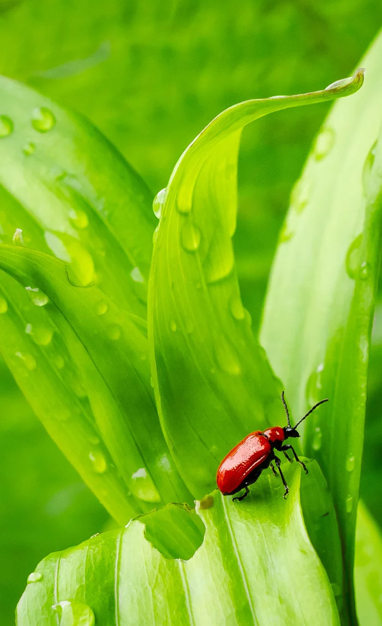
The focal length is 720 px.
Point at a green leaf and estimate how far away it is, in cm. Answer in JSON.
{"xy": [210, 302], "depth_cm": 5.2}
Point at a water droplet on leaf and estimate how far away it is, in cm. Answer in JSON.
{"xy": [353, 257], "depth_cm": 5.6}
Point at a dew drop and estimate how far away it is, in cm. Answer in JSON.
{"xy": [79, 265], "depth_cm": 5.9}
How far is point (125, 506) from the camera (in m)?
0.056
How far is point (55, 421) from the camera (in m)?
0.055
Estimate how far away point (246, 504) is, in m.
0.049
